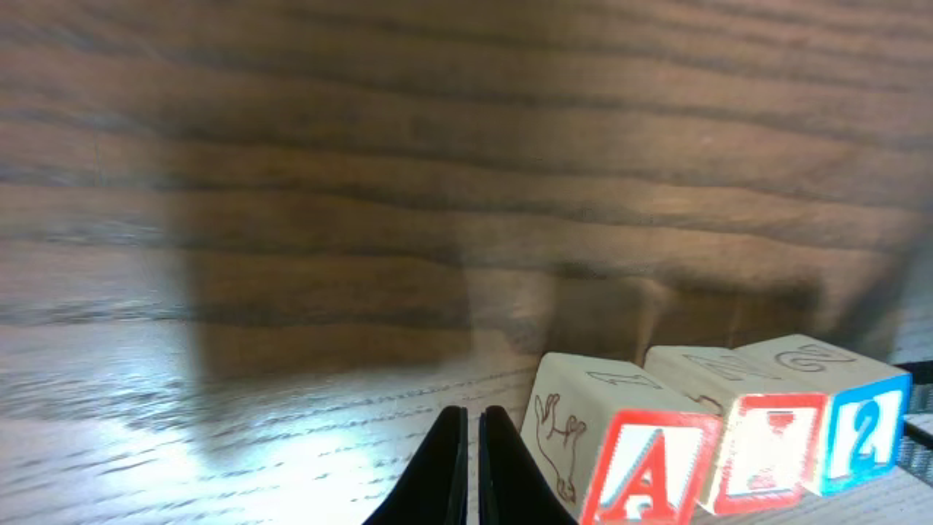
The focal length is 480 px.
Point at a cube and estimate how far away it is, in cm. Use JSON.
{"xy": [620, 436], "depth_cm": 9.5}
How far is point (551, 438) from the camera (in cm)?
10.8
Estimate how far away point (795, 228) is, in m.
0.141
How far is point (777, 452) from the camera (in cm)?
11.2
